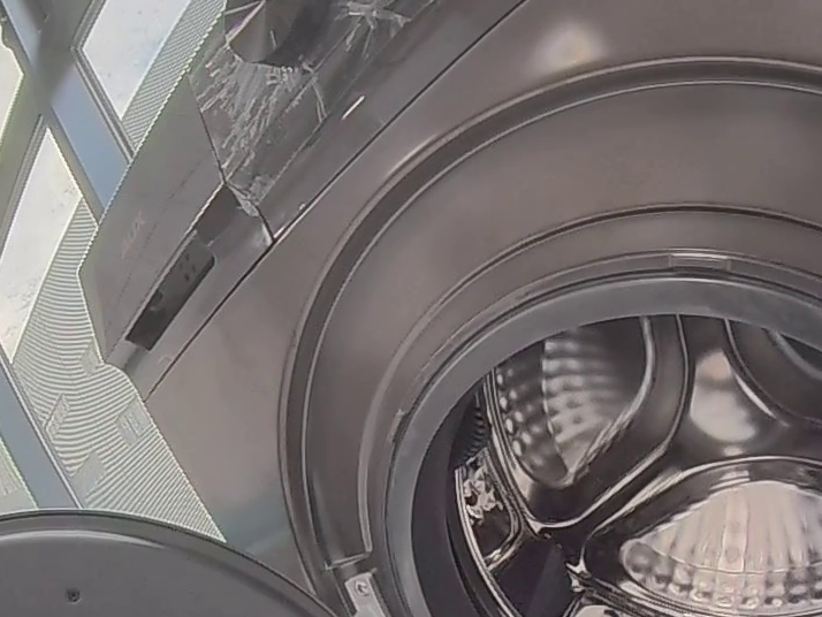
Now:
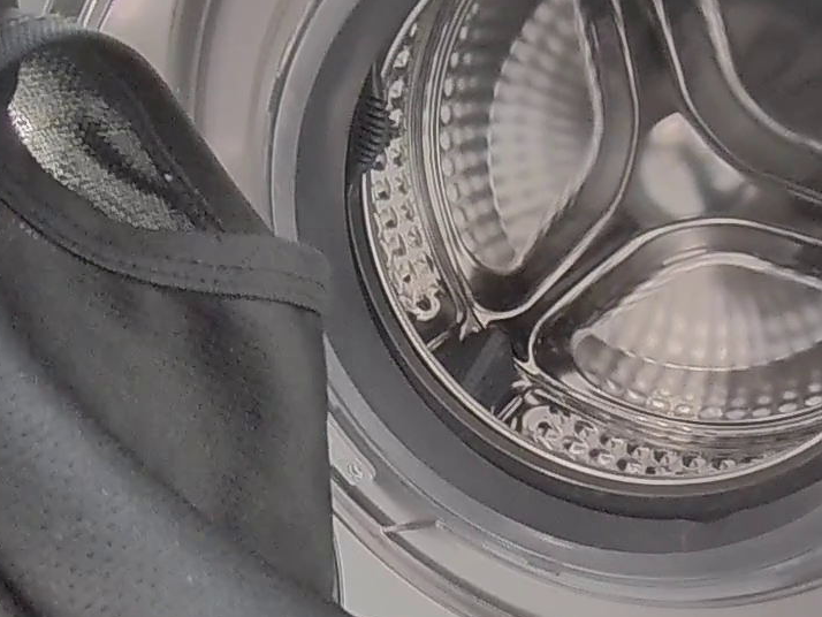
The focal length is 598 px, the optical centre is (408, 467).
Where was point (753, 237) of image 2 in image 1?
[794, 468]
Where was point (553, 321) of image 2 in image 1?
[604, 532]
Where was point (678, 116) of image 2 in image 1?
[723, 359]
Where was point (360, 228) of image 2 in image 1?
[457, 511]
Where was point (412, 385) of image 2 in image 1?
out of view
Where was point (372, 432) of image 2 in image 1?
out of view
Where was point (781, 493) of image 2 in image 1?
out of view
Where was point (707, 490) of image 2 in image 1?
out of view
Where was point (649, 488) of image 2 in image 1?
out of view
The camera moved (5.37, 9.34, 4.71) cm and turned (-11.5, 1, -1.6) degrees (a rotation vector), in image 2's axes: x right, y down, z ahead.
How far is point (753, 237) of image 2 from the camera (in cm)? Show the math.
Same point in image 1: (794, 468)
Lens distortion: too large to triangulate
Depth ≈ 40.9 cm
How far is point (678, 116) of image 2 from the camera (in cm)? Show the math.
Same point in image 1: (723, 359)
Lens distortion: too large to triangulate
Depth ≈ 38.6 cm
